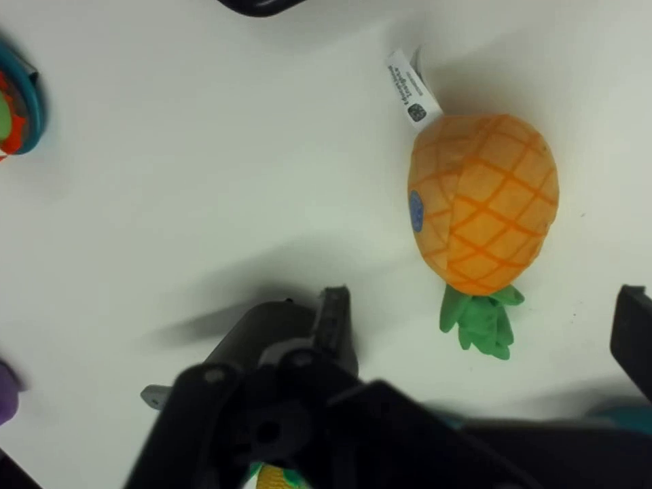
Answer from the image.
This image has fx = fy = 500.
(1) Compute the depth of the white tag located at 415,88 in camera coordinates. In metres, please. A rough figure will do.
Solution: 0.27 metres
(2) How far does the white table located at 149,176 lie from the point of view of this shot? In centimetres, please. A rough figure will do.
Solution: 39 centimetres
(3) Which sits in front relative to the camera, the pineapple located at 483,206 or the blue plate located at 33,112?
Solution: the pineapple
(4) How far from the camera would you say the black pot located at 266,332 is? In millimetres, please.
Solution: 353 millimetres
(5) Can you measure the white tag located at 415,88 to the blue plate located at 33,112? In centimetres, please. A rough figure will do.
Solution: 30 centimetres
